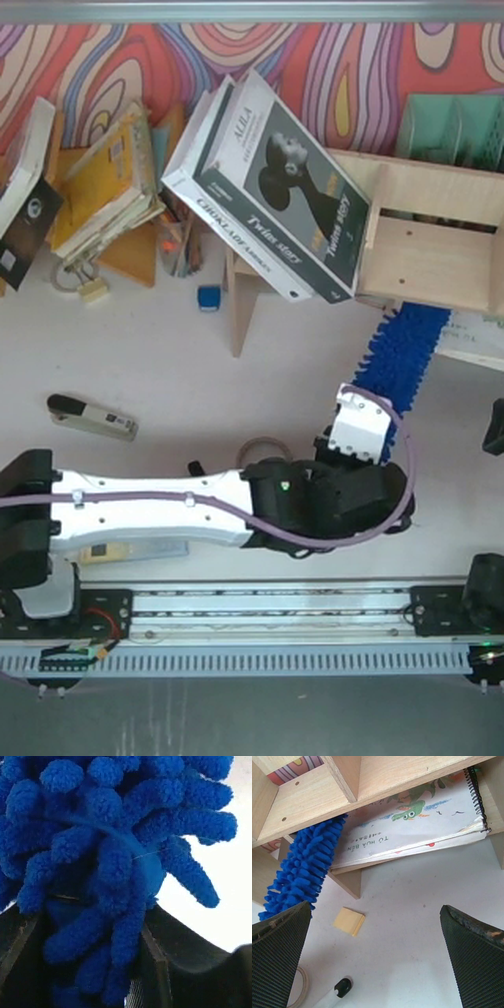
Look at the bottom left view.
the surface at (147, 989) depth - 8 centimeters.
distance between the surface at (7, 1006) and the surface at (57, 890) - 5 centimeters.
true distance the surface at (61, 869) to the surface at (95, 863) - 1 centimeter.
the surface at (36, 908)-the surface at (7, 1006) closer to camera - The surface at (7, 1006).
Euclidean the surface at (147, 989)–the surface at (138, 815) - 4 centimeters.
